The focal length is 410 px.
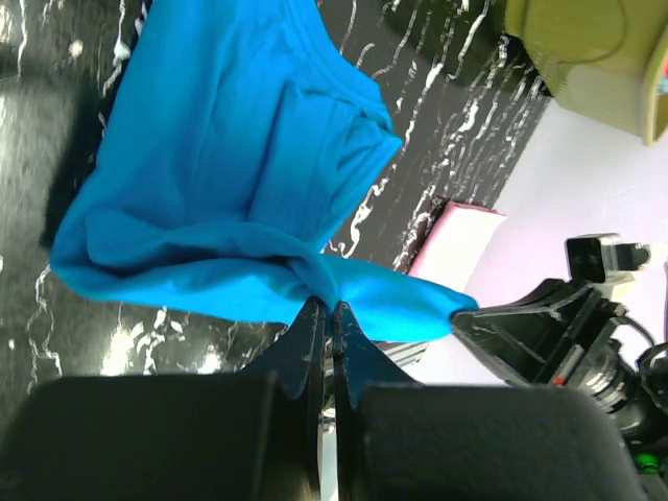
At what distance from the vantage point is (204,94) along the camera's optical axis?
0.242 meters

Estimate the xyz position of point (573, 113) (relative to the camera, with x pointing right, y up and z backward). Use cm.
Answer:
(42.2, 25.0, -71.4)

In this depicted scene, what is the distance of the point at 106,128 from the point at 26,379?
0.174 metres

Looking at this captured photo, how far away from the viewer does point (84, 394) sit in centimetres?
3.3

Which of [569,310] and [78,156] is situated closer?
[78,156]

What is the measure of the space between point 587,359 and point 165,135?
0.335m

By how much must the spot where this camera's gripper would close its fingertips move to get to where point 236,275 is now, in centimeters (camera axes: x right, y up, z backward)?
(-4.1, 1.0, -2.8)

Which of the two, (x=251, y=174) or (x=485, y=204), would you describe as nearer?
(x=251, y=174)

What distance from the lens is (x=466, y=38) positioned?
42.0cm

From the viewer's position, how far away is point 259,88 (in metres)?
0.273

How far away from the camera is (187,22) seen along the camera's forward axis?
0.219 metres

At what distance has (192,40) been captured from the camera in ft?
0.742

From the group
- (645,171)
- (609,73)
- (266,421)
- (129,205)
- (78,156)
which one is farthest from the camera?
(645,171)

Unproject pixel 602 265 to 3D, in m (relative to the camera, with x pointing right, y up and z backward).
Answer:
(0.228, -0.010, -0.343)

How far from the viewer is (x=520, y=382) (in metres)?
0.315

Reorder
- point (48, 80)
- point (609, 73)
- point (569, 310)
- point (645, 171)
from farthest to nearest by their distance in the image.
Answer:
point (645, 171) > point (609, 73) > point (569, 310) > point (48, 80)

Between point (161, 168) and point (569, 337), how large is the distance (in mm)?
317

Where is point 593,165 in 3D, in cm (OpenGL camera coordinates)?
(44.8, 15.5, -69.9)

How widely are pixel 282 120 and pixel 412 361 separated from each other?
2.287ft

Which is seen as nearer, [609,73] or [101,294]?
[101,294]

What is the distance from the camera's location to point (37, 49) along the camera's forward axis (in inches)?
7.25

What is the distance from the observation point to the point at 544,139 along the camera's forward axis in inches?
29.24

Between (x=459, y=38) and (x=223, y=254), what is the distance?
0.362 metres

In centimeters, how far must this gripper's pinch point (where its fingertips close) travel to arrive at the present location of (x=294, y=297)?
2.5

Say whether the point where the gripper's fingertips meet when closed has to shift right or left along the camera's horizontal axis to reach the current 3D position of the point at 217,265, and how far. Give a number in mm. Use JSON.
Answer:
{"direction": "left", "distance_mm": 51}

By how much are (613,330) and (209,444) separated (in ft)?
1.189

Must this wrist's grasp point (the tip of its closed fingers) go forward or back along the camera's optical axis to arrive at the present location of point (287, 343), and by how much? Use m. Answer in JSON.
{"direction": "back", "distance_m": 0.051}
